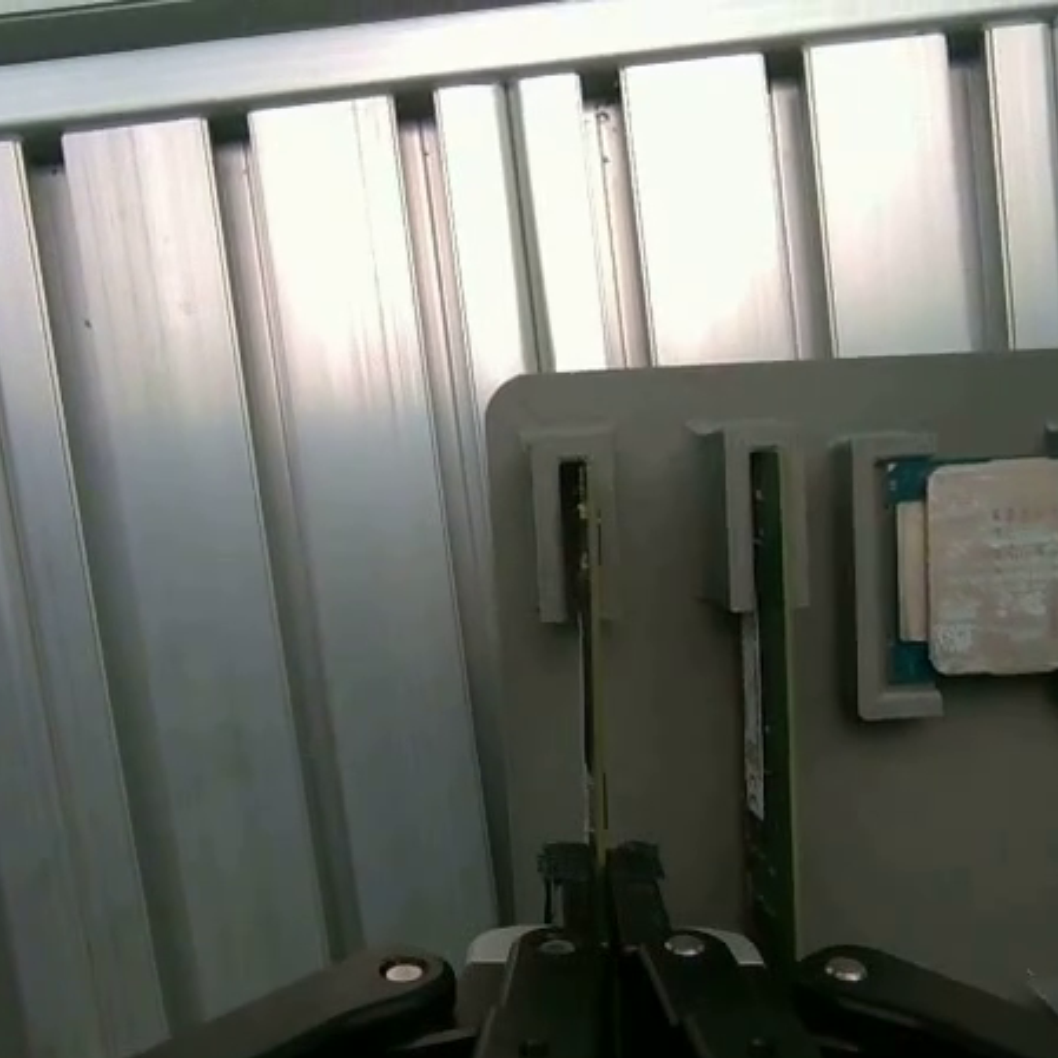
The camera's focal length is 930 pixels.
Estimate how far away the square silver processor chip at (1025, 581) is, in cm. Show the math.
Actual size ≈ 4.2 cm
Edge pixels: (1022, 461), (1028, 670)
Size in the image = √((1028 - 1022)² + (670 - 461)²) = 209 px
Depth = focal length × actual size / size in the image = 930 × 4.2 / 209 = 18.7 cm
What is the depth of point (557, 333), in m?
0.201
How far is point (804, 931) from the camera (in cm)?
20.3
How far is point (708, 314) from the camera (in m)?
0.201
